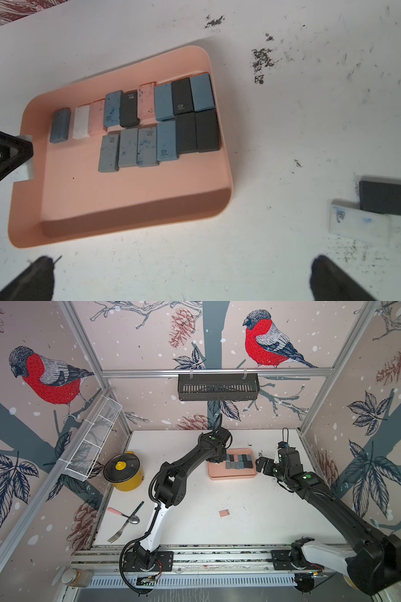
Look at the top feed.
Which way is the black eraser at (390, 198) from the fingertips, left or right, and how far?
right by 7.2 in
How much reach is still needed along the approach axis to get level with the black eraser at (390, 198)?
approx. 4.6 in
